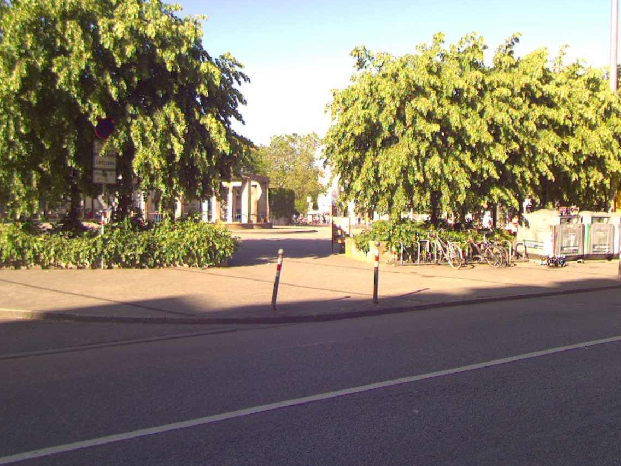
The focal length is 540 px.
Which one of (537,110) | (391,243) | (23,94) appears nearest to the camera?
(23,94)

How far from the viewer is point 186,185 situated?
14079 mm

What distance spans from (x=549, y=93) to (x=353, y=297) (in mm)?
12217

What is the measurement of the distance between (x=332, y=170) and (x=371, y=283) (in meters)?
6.84

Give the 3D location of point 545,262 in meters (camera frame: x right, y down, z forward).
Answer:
(7.02, 0.82, 16.31)

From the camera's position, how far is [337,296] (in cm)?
992

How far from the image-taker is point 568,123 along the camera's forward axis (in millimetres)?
18704

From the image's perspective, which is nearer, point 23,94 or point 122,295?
point 122,295

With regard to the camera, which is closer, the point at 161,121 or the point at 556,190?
the point at 161,121

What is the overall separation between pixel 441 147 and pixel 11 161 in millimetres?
11564

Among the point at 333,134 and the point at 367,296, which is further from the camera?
the point at 333,134

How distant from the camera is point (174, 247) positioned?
13.8 meters

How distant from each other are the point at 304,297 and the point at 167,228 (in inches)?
232

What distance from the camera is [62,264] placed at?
13258 millimetres

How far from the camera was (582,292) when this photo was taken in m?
11.2

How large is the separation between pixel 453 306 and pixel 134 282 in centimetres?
617

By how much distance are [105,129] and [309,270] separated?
6.11m

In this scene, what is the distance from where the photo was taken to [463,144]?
1653 cm

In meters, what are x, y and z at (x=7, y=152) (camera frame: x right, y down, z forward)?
(-6.99, -1.78, 12.21)

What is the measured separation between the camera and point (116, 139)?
42.4ft

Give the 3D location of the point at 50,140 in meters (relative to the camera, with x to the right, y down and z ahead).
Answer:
(-6.06, -2.07, 12.33)

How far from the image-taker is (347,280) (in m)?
11.7

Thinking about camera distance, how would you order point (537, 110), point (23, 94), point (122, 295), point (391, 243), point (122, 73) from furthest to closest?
point (537, 110)
point (391, 243)
point (122, 73)
point (23, 94)
point (122, 295)
